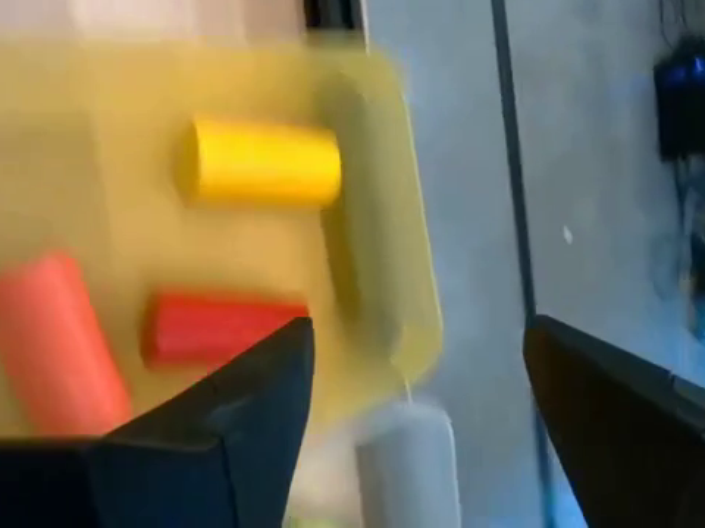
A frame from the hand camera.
<question>Please indicate whether the red block seen at (x=219, y=329) is to the left or right of the robot's gripper in the image.</question>
<answer>Left.</answer>
<question>Name the horizontal side of the yellow block seen at (x=263, y=162), as seen in the picture, where the gripper is.</question>
<answer>Right.</answer>
<question>Pretend the robot grabs the pinkish-orange block seen at (x=49, y=342) and brings it to the yellow block seen at (x=263, y=162). Does the gripper carry it left or right in the frame?</question>
<answer>Right.</answer>
